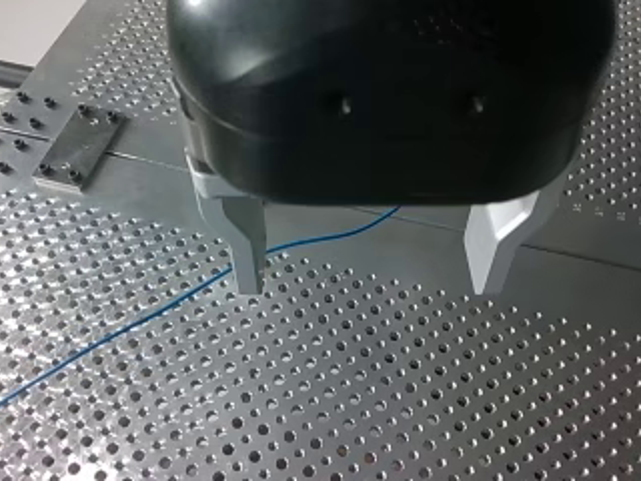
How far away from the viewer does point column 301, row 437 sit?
440 mm
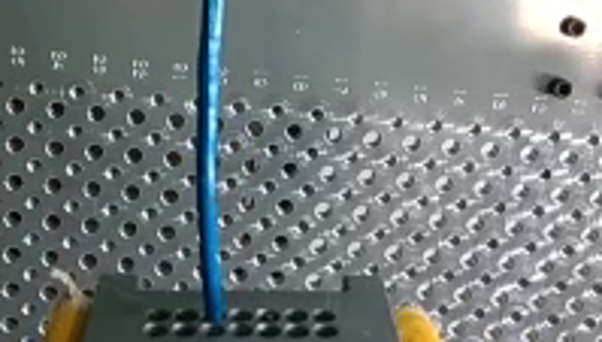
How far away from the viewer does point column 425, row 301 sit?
491 mm
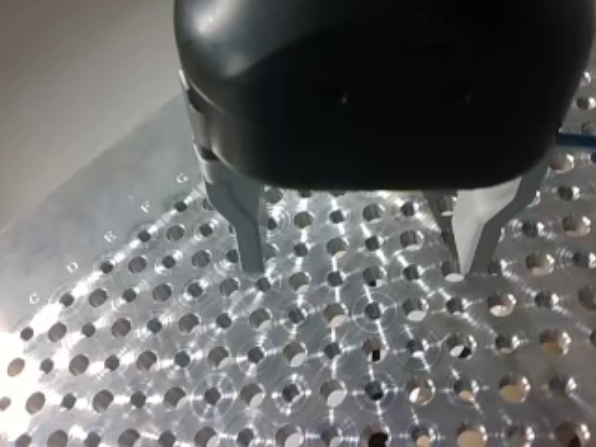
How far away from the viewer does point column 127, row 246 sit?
247 mm
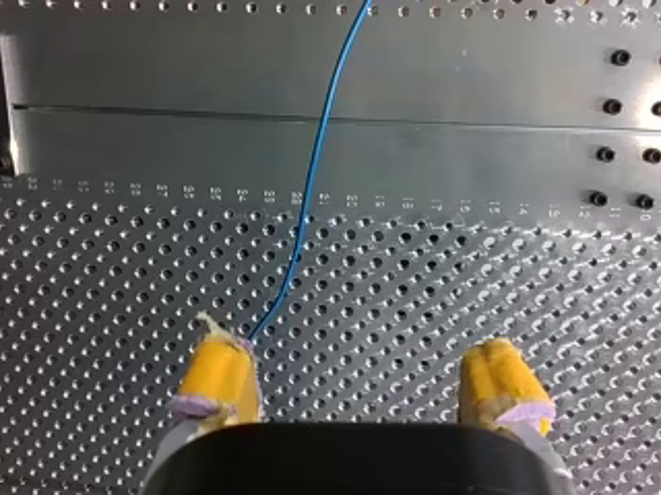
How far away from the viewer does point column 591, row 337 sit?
443 mm
